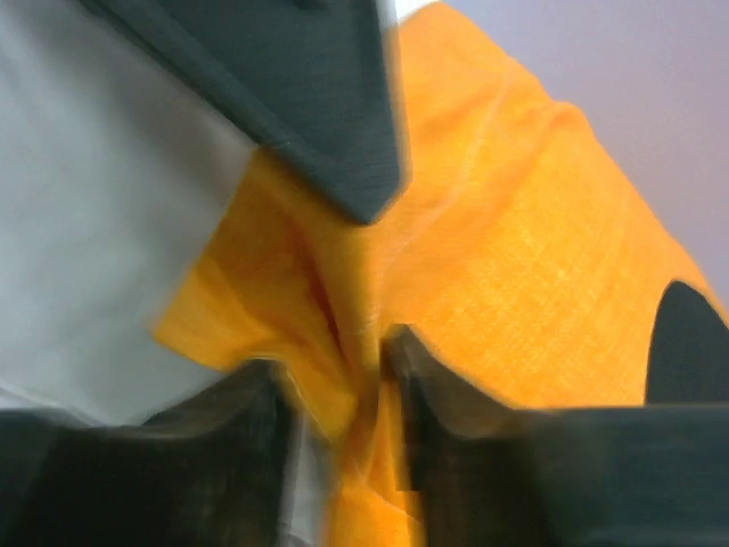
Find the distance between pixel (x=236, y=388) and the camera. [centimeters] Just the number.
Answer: 9.0
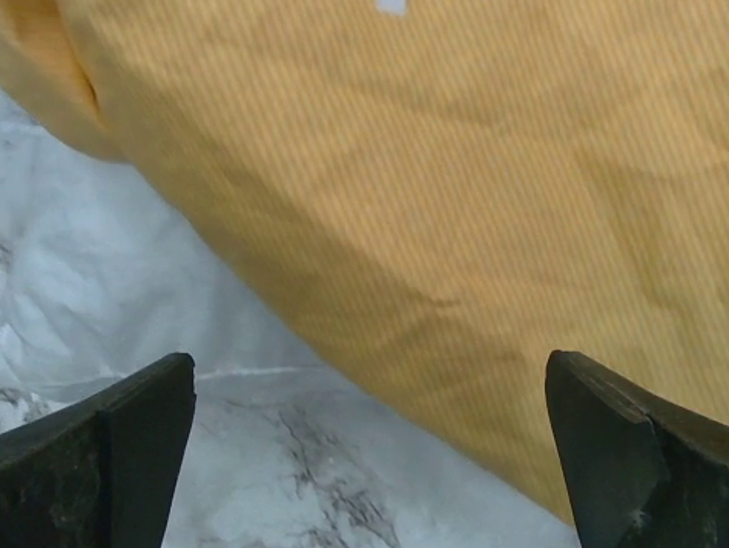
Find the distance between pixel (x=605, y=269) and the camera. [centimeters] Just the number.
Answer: 16.6
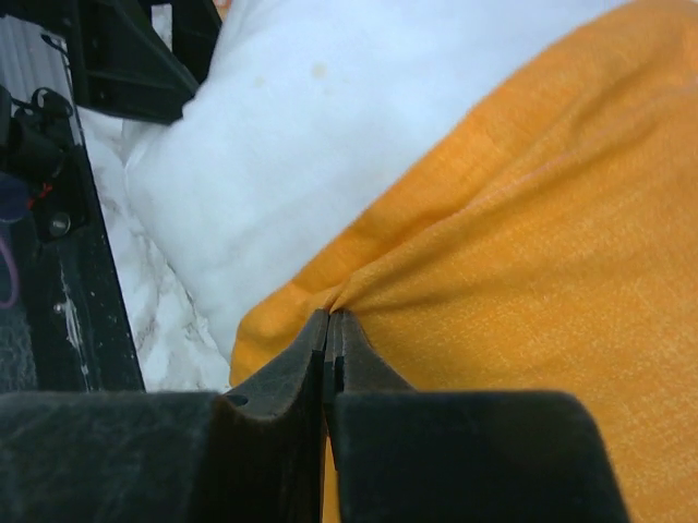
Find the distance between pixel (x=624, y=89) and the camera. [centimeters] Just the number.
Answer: 16.0
